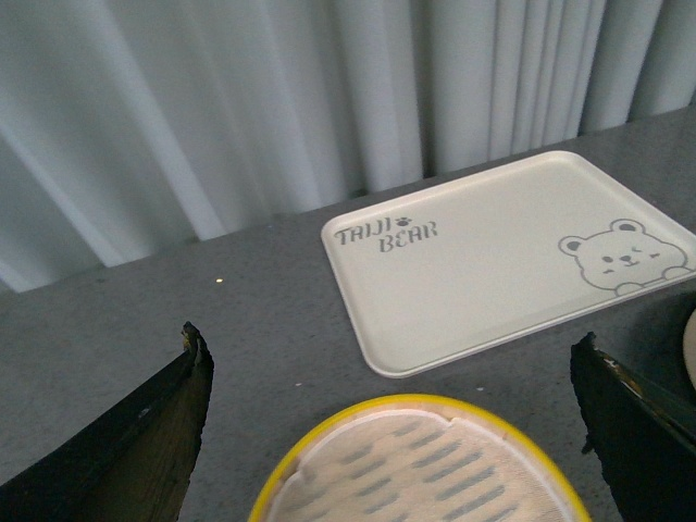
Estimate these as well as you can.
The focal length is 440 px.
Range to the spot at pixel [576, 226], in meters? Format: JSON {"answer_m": 0.536}
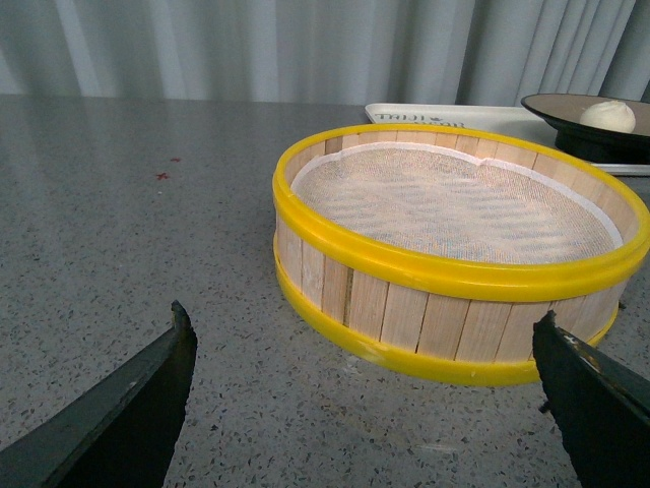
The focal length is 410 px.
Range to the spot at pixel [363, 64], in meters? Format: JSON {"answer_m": 0.676}
